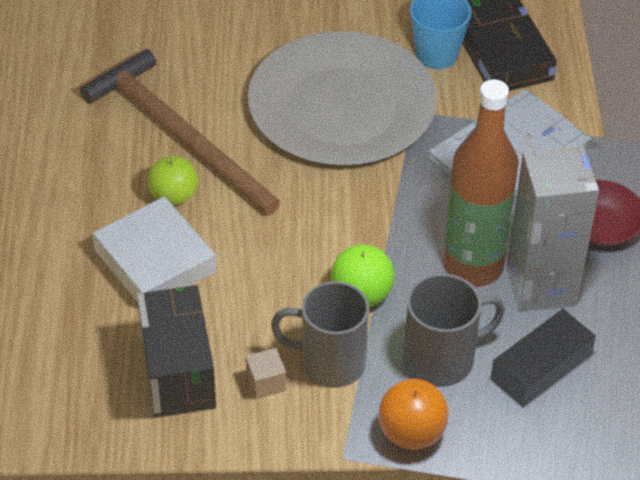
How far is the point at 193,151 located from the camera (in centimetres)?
227.6

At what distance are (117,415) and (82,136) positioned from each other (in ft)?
1.479

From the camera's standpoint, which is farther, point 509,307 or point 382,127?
point 382,127

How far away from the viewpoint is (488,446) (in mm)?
1997

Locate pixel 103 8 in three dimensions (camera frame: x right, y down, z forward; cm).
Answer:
(-30.5, -32.6, 246.9)

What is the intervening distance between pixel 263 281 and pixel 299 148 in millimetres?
214

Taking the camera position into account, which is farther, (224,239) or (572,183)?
(224,239)

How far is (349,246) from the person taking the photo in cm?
218.9

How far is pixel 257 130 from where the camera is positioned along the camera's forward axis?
231.7cm

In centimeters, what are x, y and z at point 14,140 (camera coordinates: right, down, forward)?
(-40.1, -13.1, 230.1)

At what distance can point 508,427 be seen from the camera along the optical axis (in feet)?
6.607

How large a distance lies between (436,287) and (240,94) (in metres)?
0.476

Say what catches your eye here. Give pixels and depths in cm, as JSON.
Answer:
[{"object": "plate", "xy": [342, 97], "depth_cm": 235.3}, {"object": "mug", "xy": [327, 348], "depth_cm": 199.1}]

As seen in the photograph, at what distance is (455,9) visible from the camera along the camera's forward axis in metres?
2.385

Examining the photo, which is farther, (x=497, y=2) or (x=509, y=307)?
(x=497, y=2)

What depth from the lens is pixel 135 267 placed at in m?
2.119

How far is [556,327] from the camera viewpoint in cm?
205.8

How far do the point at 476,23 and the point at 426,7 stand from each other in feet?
0.239
